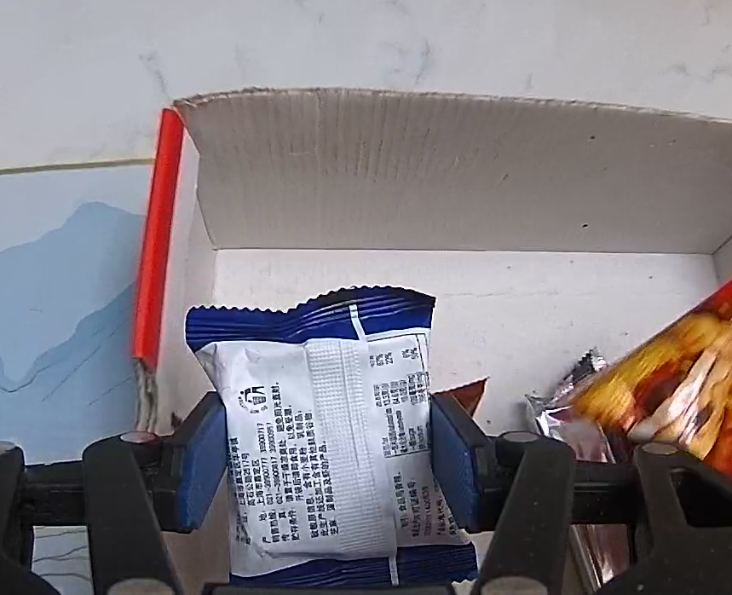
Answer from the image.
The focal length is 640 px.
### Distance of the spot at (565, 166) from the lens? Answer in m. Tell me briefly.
Depth: 0.257 meters.

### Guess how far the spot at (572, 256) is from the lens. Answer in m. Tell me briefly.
Close to 0.322 meters.

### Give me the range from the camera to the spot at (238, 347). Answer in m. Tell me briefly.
0.151 meters or so.

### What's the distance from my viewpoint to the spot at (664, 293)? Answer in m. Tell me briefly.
It's roughly 0.319 meters from the lens.

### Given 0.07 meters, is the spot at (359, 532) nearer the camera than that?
No

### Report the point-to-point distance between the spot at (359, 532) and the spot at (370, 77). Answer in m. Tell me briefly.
It comes to 0.285 meters.

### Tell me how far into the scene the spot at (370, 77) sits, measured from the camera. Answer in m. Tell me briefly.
About 0.361 meters.

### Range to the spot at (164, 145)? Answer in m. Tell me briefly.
The depth is 0.207 meters.

